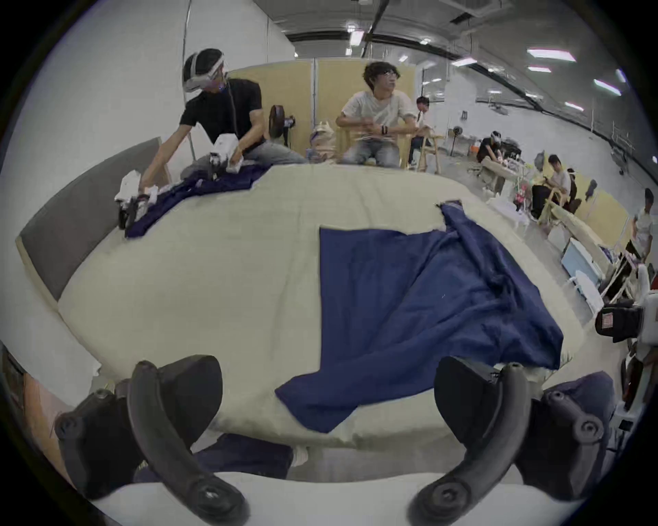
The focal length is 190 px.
In this photo, of point (272, 116) and point (471, 142), the one closer to the camera is point (272, 116).
Between point (342, 222) and point (243, 323), the distance is 1.2 feet.
The depth of point (342, 222) is 1.8 feet.
Out of point (453, 150) and point (279, 126), closest to the camera is point (279, 126).
The camera's distance to point (430, 238) comes out to 1.4 feet.
Relative to the camera, point (243, 323) sits at a depth of 1.0 feet.
